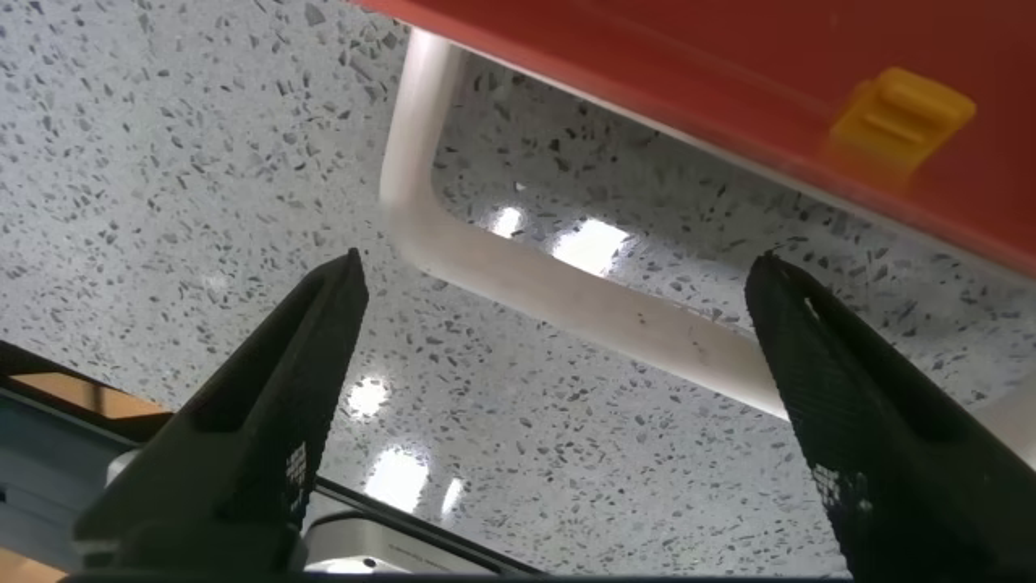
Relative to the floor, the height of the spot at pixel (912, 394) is 61 millimeters.
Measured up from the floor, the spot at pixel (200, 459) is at 90 millimeters.
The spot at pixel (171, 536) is 100 millimeters above the floor.
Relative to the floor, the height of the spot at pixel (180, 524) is 99 millimeters.
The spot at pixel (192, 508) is 97 millimeters above the floor.
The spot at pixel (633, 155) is 0 millimeters above the floor.
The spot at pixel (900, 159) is 45 millimeters above the floor.
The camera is 130 millimeters above the floor.
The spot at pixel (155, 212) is 0 millimeters above the floor.
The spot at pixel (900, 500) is 75 millimeters above the floor.
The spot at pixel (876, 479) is 70 millimeters above the floor.
